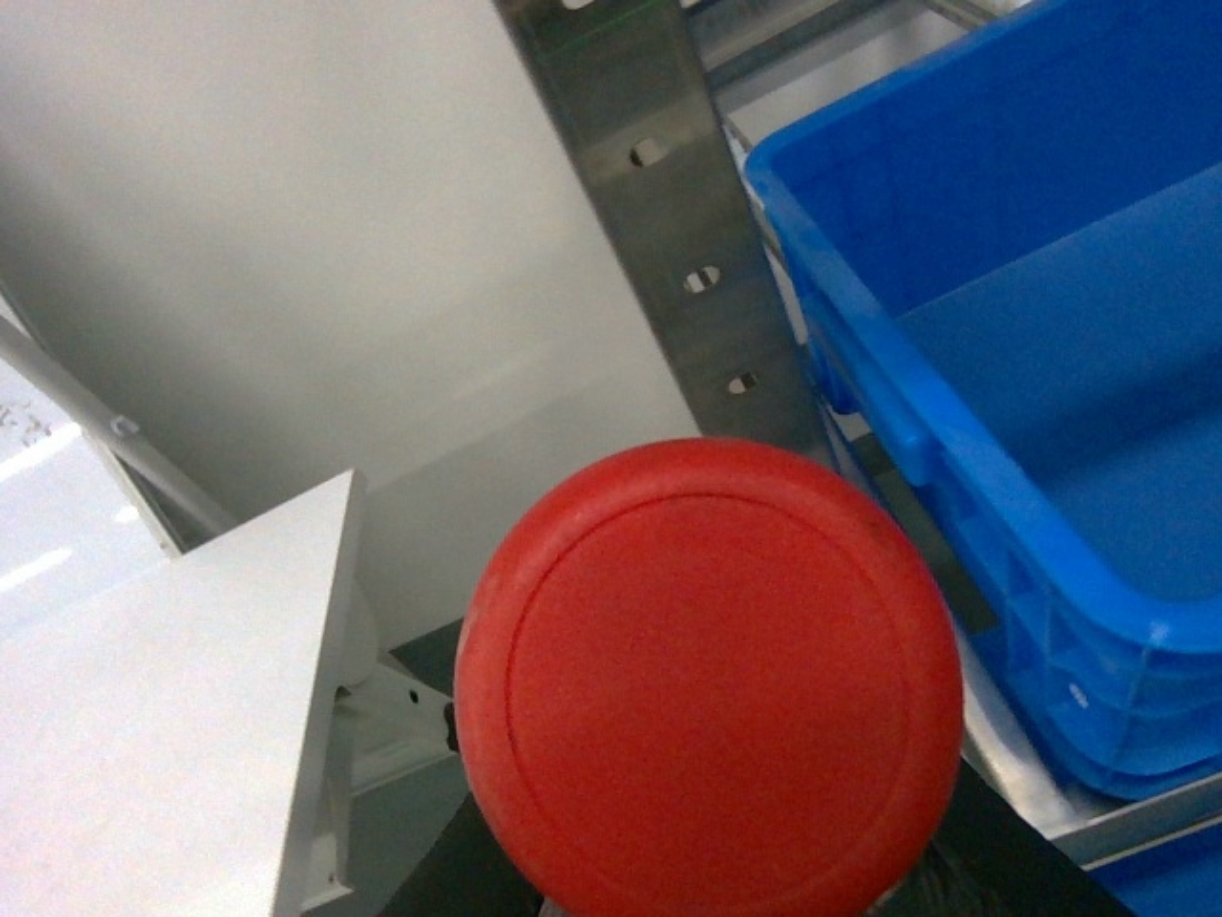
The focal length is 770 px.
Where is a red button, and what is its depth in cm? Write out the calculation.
Position in the image: (711, 673)
Endpoints: (455, 677), (961, 677)
Span in the image = 961 - 455 = 506 px
Actual span ~ 4.2 cm
Depth = focal length * actual span / span in the image = 770 * 4.2 / 506 = 6.4 cm
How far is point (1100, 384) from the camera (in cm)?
44.9
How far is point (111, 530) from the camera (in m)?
0.856
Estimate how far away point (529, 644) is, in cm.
6.2
